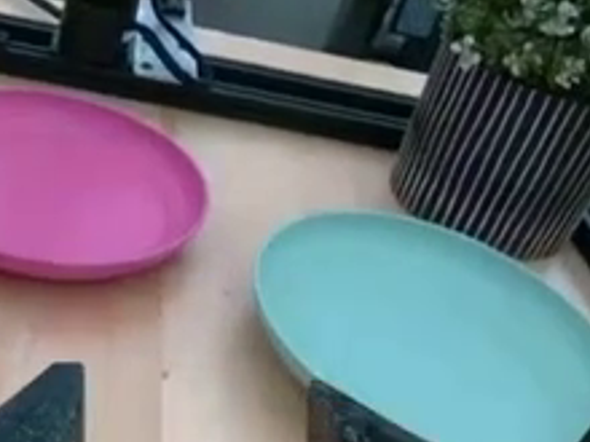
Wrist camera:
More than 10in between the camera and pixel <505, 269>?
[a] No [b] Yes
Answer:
[b]
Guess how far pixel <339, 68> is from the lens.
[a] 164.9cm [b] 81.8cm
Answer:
[b]
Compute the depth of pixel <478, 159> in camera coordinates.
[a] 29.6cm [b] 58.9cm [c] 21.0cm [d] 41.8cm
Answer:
[b]
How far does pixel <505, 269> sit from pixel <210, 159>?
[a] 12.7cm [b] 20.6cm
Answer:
[b]
